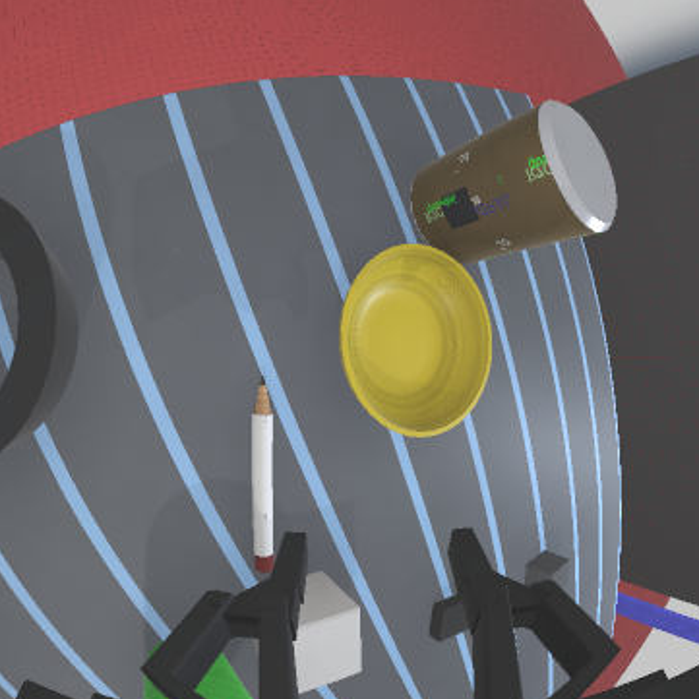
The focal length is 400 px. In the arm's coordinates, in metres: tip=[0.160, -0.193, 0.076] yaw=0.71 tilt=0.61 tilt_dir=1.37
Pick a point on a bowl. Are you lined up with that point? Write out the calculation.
Bowl: pixel (415, 339)
Spot straight below the gripper: (278, 474)
Gap right in the image ≈ 0.085 m
Gap up in the image ≈ 0.071 m
Image right, in the arm's axes = (cos(yaw), sin(yaw)) = (cos(0.71), sin(0.71)) = (0.758, 0.652)
Image up, in the arm's axes = (-sin(yaw), cos(yaw)) = (-0.652, 0.758)
Move = gap right * image right + gap up * image up = 0.085 * (0.758, 0.652) + 0.071 * (-0.652, 0.758) = (0.018, 0.109) m
Target = tip + move = (0.160, -0.193) + (0.018, 0.109) = (0.178, -0.084) m
Length of the move = sqrt(0.018^2 + 0.109^2) = 0.110 m
Lined up (within 0.02 m)? 0.110 >= 0.02, so no
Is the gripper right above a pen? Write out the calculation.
Pen: pixel (262, 481)
Spot straight below the gripper: (278, 474)
Gap right in the image ≈ -0.013 m
Gap up in the image ≈ 0.000 m
Image right, in the arm's axes = (cos(yaw), sin(yaw)) = (cos(0.71), sin(0.71)) = (0.758, 0.652)
Image up, in the arm's axes = (-sin(yaw), cos(yaw)) = (-0.652, 0.758)
Move = gap right * image right + gap up * image up = -0.013 * (0.758, 0.652) + 0.000 * (-0.652, 0.758) = (-0.010, -0.008) m
Target = tip + move = (0.160, -0.193) + (-0.010, -0.008) = (0.150, -0.201) m
Length of the move = sqrt((-0.010)^2 + (-0.008)^2) = 0.013 m
Lined up (within 0.02 m)? 0.013 < 0.02, so yes
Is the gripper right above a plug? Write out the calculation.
Plug: pixel (448, 618)
Spot straight below the gripper: (278, 474)
Gap right in the image ≈ 0.113 m
Gap up in the image ≈ -0.125 m
Image right, in the arm's axes = (cos(yaw), sin(yaw)) = (cos(0.71), sin(0.71)) = (0.758, 0.652)
Image up, in the arm's axes = (-sin(yaw), cos(yaw)) = (-0.652, 0.758)
Move = gap right * image right + gap up * image up = 0.113 * (0.758, 0.652) + (-0.125) * (-0.652, 0.758) = (0.167, -0.021) m
Target = tip + move = (0.160, -0.193) + (0.167, -0.021) = (0.327, -0.214) m
Length of the move = sqrt(0.167^2 + (-0.021)^2) = 0.168 m
Lined up (within 0.02 m)? 0.168 >= 0.02, so no
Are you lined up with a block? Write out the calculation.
Block: pixel (326, 636)
Spot straight below the gripper: (278, 474)
Gap right in the image ≈ 0.003 m
Gap up in the image ≈ -0.074 m
Image right, in the arm's axes = (cos(yaw), sin(yaw)) = (cos(0.71), sin(0.71)) = (0.758, 0.652)
Image up, in the arm's axes = (-sin(yaw), cos(yaw)) = (-0.652, 0.758)
Move = gap right * image right + gap up * image up = 0.003 * (0.758, 0.652) + (-0.074) * (-0.652, 0.758) = (0.051, -0.054) m
Target = tip + move = (0.160, -0.193) + (0.051, -0.054) = (0.211, -0.247) m
Length of the move = sqrt(0.051^2 + (-0.054)^2) = 0.074 m
Lined up (within 0.02 m)? 0.074 >= 0.02, so no
